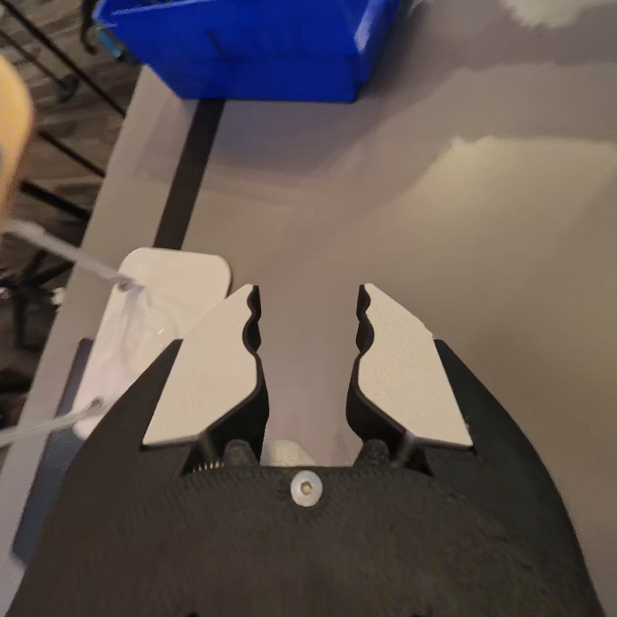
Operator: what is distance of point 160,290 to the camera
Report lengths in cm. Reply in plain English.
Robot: Along the camera's viewing axis, point 160,290 is 29.8 centimeters out.
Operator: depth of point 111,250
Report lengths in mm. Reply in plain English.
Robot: In this image, the depth of point 111,250 is roughly 346 millimeters.
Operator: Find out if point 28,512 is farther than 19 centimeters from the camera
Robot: yes
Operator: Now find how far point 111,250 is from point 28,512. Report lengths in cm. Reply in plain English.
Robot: Measured in 3D, the distance from point 28,512 to point 111,250 is 32.1 centimeters.
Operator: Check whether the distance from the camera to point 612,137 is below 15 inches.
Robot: yes
